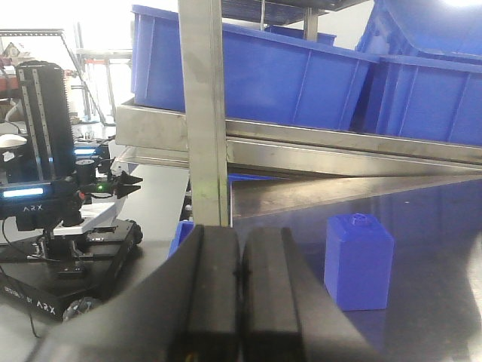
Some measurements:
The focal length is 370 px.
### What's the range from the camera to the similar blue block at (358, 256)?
~12.4 in

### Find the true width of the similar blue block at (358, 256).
~2.3 in

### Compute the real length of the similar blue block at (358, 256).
~3.2 in

